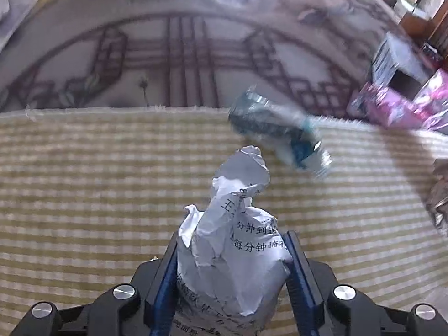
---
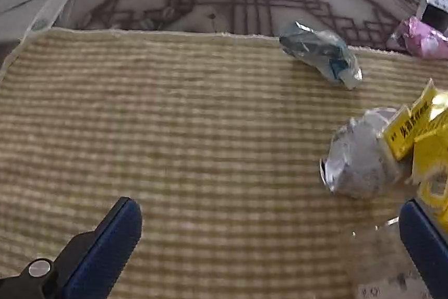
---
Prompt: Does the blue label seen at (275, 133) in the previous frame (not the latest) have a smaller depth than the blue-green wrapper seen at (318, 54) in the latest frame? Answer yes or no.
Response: yes

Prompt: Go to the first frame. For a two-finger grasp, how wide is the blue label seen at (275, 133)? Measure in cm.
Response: approximately 3.6 cm

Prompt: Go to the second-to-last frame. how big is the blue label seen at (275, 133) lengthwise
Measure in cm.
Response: approximately 8.5 cm

